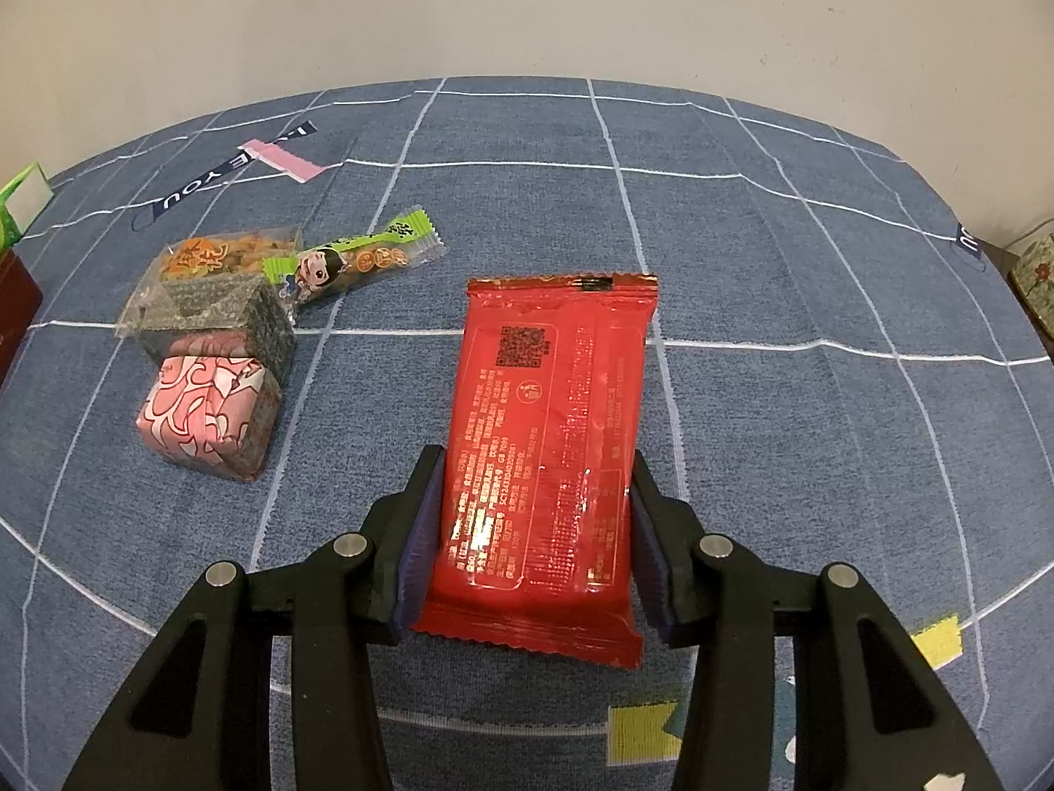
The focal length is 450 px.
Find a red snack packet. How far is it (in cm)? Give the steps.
Location: (554, 406)
Edge pixels: (448, 442), (631, 470)
Span in the image = sqrt((631 - 448)^2 + (470 - 442)^2) = 185 px
Actual span ≈ 4.7 cm
Depth = focal length * actual span / span in the image = 450 * 4.7 / 185 = 11.4 cm
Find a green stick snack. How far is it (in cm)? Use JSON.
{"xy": [358, 260], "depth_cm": 17.0}
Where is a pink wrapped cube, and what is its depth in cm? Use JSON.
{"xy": [205, 428], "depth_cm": 10.7}
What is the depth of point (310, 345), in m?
0.156
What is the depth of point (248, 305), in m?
0.122
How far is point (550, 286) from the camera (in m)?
0.138
